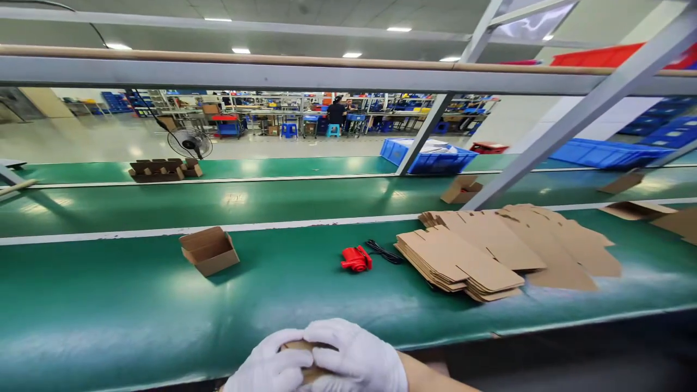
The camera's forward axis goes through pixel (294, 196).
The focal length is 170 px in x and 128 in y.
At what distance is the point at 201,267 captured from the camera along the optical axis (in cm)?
42.1

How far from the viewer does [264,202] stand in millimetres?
1026

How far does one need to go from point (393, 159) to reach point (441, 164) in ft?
0.909

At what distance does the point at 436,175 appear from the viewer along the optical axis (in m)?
1.145

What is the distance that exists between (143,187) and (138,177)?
0.070m

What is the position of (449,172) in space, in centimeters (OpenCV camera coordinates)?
(102.4, -21.0, 113.9)

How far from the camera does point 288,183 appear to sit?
38.88 inches

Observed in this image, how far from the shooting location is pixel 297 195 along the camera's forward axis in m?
0.986

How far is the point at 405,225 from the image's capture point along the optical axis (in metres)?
0.619

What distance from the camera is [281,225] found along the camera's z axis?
2.047ft

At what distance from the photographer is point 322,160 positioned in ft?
16.695

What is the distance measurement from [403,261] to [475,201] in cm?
48.4

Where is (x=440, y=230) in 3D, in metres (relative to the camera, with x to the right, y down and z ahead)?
(0.429, 0.131, 0.506)

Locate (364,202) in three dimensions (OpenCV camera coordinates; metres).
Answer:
(0.382, 0.039, 0.939)

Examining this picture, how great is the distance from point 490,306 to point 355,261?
326 mm

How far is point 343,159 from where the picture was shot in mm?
6239

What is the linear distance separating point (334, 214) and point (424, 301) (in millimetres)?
585

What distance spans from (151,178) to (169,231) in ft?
1.807
